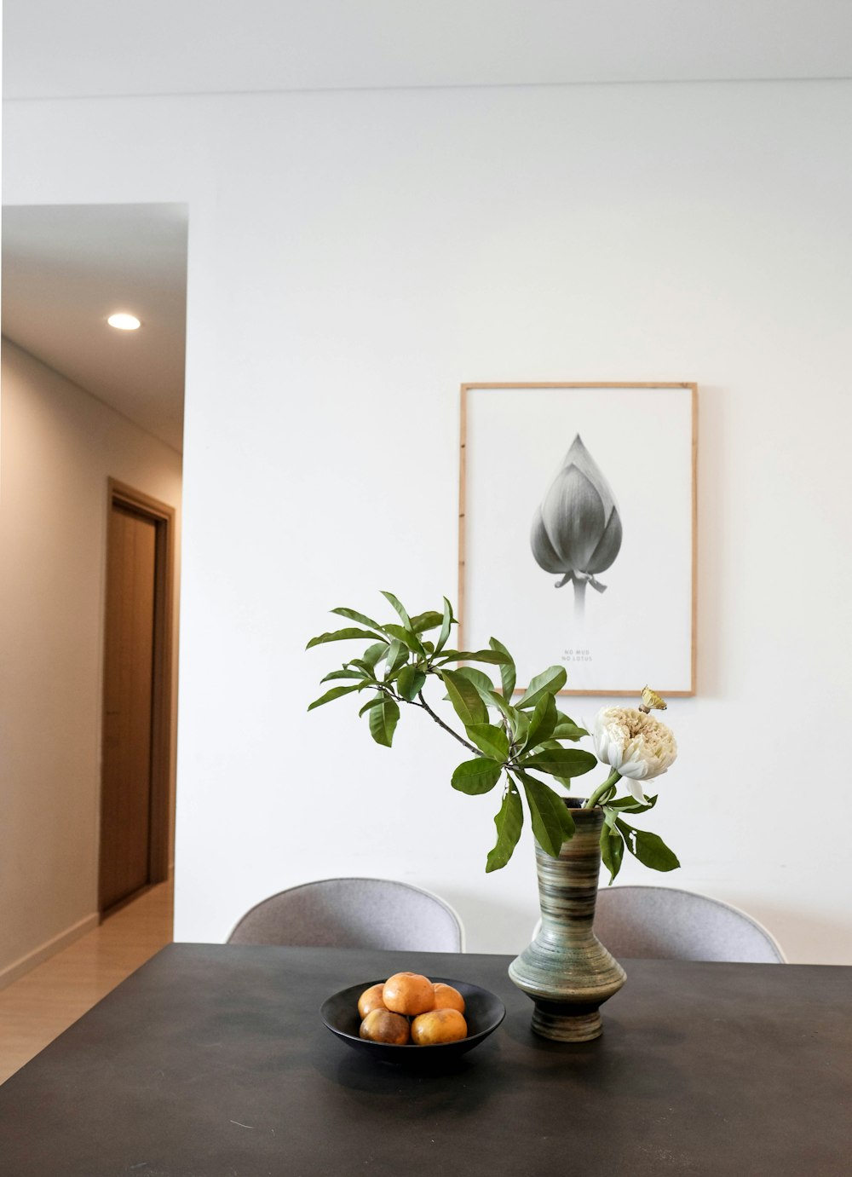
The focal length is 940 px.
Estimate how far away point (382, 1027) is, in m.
1.149
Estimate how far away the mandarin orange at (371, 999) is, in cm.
122.6
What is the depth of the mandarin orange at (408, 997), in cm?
118.1
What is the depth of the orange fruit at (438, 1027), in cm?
114.0
